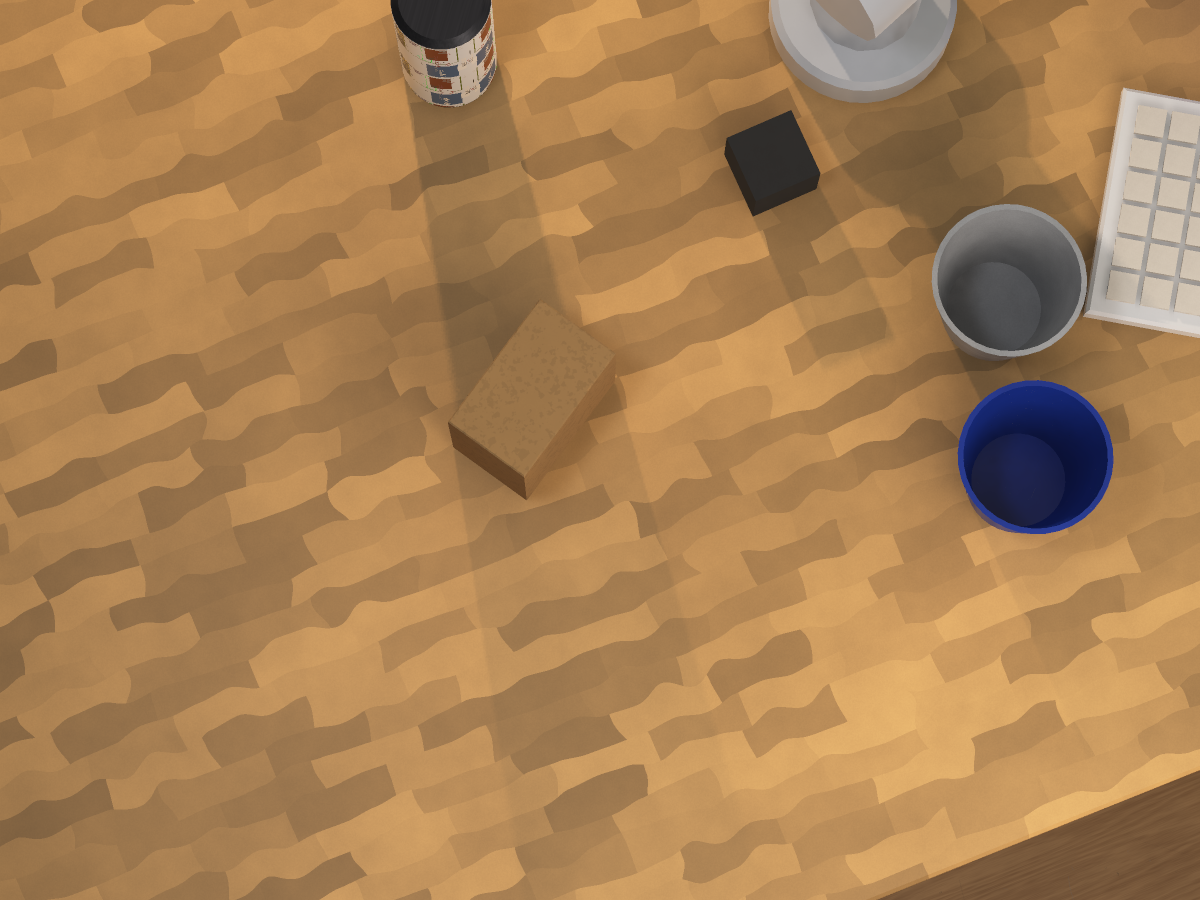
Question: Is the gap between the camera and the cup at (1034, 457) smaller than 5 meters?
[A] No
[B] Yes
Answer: [B] Yes

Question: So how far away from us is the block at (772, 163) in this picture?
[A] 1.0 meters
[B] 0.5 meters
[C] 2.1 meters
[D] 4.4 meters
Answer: [C] 2.1 meters

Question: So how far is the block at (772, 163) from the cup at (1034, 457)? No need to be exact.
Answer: 0.2 meters

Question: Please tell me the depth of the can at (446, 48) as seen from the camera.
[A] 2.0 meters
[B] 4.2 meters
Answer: [A] 2.0 meters

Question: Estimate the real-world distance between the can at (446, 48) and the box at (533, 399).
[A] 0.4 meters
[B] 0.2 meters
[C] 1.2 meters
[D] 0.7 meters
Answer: [B] 0.2 meters

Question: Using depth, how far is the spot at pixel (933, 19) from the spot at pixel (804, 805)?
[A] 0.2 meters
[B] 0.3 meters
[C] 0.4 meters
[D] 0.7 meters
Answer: [C] 0.4 meters

